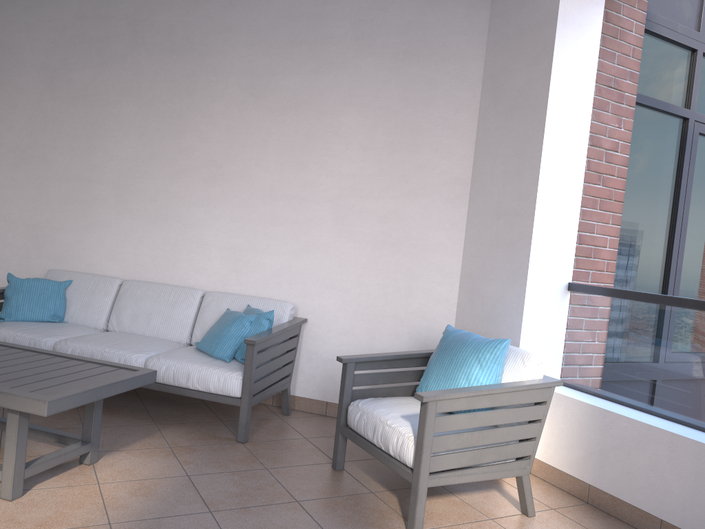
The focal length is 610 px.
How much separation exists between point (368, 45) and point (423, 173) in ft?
3.12

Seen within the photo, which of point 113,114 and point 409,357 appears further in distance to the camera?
point 113,114

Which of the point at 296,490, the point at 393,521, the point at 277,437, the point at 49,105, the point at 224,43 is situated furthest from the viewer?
the point at 49,105

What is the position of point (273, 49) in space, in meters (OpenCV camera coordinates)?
(-0.55, -1.51, 4.29)

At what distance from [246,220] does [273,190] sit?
0.30 m

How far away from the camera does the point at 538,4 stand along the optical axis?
3.50 meters

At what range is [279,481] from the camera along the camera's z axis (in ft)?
9.80

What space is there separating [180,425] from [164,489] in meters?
0.92

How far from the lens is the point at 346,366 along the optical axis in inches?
125

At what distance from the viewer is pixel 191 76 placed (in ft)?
14.7

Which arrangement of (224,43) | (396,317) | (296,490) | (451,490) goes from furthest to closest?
(224,43) → (396,317) → (451,490) → (296,490)

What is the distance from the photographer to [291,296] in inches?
167

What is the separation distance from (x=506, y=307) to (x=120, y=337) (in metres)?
2.47

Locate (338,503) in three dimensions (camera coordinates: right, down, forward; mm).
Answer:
(-65, 1097, 2800)

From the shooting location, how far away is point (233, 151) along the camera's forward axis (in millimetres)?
4376

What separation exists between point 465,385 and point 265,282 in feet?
6.14

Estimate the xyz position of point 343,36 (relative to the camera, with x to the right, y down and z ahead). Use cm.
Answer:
(-6, -155, 414)

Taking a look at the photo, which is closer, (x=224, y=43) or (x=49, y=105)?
(x=224, y=43)

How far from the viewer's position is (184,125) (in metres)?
4.49

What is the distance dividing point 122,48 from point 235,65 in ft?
3.19

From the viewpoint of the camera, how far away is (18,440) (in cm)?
249

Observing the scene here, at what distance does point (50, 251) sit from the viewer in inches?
190

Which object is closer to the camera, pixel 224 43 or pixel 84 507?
pixel 84 507
